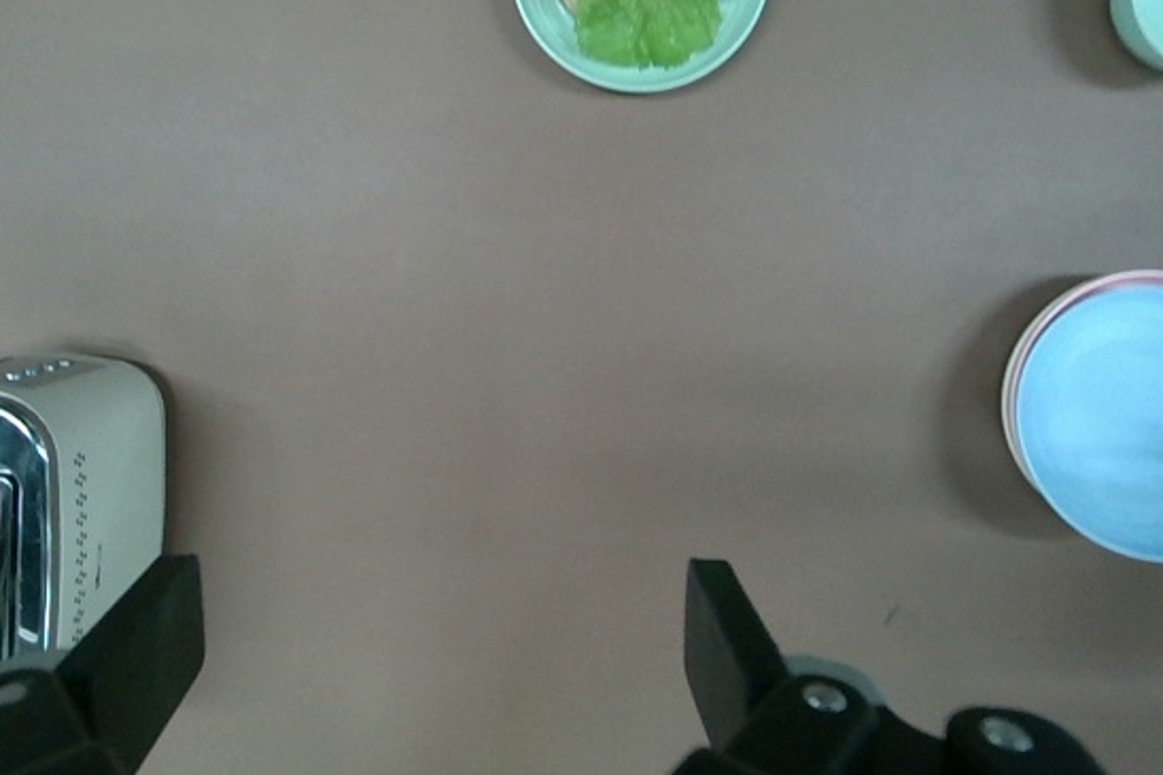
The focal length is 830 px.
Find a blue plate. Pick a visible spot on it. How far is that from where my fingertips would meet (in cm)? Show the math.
Where the fingertips would meet: at (443, 609), depth ≈ 16.4 cm
Blue plate: at (1089, 404), depth ≈ 64.2 cm
Forward = object depth - fingertip depth = 64.2 - 16.4 = 47.8 cm
Right of the fingertips ≈ 47.9 cm
Down from the fingertips ≈ 2.2 cm
Distance = √(forward² + right² + down²) = √(47.8² + 47.9² + 2.2²) = 67.7 cm
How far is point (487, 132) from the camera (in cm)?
65.5
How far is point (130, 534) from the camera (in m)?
0.614
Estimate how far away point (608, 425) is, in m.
0.665
